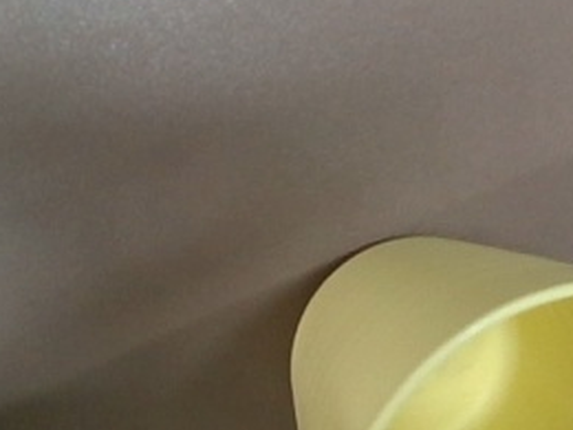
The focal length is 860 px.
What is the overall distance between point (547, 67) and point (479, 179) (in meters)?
0.031

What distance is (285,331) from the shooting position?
0.199 m

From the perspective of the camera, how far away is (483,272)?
0.149m

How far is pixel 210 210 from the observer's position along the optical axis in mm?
190

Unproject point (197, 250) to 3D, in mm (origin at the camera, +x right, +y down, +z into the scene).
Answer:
(-19, 8, 191)

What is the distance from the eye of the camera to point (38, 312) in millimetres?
187

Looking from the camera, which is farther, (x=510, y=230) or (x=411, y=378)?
(x=510, y=230)

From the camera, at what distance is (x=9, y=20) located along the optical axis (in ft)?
0.572

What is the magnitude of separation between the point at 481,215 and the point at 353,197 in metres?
0.032

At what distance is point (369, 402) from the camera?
0.425 ft

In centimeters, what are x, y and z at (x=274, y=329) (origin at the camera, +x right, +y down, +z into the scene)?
(-0.3, 2.6, 19.8)

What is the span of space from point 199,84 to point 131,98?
1.5 cm

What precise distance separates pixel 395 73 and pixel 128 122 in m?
0.059

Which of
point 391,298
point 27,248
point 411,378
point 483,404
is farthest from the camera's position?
point 483,404

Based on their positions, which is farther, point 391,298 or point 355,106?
point 355,106

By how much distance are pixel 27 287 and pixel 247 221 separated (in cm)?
4.9

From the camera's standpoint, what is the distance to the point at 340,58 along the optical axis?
0.188 m

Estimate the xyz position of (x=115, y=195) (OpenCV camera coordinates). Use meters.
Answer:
(-0.036, -0.004, 0.185)

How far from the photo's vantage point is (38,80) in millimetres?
178

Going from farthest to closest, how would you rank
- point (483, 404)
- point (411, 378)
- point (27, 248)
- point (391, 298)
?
point (483, 404) > point (27, 248) > point (391, 298) > point (411, 378)

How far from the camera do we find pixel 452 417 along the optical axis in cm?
20.5

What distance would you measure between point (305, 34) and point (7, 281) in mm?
82
